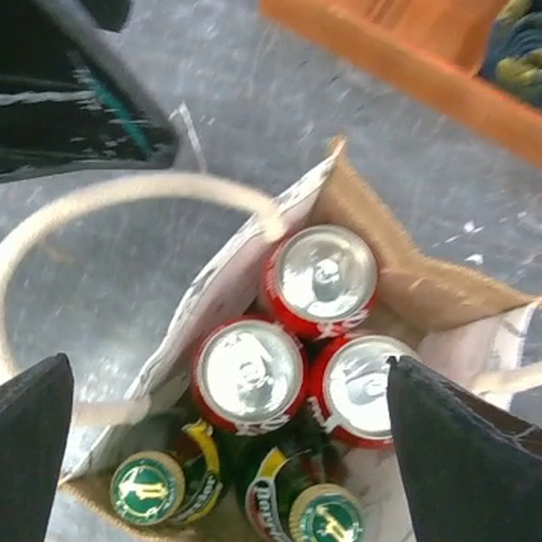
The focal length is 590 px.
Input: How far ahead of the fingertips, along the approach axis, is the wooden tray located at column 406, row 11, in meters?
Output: ~0.406 m
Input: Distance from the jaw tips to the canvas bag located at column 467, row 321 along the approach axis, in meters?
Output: ~0.122 m
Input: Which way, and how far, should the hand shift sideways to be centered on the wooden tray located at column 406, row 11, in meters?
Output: 0.142 m right
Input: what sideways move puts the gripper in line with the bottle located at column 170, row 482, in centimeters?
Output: 2.4 cm left
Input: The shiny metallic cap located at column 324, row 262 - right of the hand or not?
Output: yes
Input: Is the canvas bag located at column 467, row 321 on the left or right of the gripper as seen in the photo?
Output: right
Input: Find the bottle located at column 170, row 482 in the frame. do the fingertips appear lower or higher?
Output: higher
